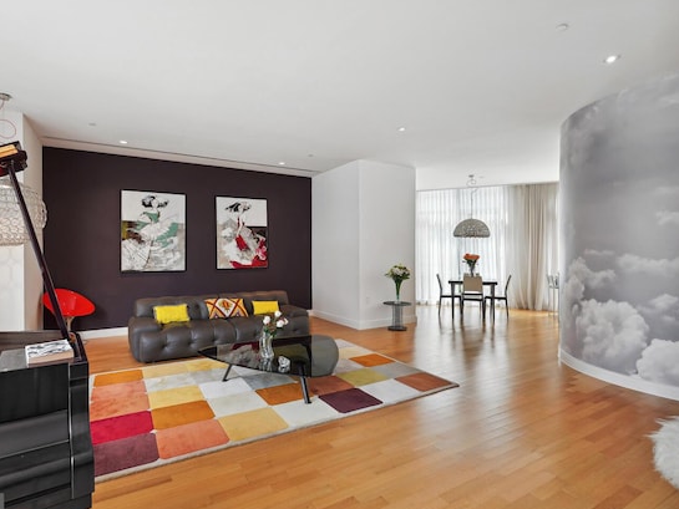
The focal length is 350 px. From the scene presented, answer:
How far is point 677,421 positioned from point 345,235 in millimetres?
5138

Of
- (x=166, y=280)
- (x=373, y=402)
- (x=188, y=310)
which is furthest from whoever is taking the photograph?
(x=166, y=280)

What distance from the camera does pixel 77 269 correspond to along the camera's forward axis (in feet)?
17.3

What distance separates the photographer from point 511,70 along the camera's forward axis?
10.7 ft

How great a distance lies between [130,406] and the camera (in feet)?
9.83

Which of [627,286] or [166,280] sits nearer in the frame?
[627,286]

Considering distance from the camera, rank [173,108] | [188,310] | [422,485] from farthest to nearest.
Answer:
1. [188,310]
2. [173,108]
3. [422,485]

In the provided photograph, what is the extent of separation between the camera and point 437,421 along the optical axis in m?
2.93

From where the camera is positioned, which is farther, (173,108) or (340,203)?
(340,203)

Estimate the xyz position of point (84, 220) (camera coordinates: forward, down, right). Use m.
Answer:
(5.32, -0.53, -4.05)

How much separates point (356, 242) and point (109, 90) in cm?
422

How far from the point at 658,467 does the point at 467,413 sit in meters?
1.46

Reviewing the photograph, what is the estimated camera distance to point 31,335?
1930 millimetres

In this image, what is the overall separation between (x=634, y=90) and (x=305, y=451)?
4491mm

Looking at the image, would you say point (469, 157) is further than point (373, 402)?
Yes

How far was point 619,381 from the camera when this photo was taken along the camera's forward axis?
12.5 ft

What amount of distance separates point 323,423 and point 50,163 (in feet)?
18.3

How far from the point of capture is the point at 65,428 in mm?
1207

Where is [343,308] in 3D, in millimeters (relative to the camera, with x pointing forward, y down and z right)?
(6711, 1018, 52)

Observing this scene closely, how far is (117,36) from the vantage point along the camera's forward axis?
2.52 metres

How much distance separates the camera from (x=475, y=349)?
17.0 ft

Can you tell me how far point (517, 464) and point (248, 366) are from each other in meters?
2.17

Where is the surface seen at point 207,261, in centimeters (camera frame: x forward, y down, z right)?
(630, 14, -243)
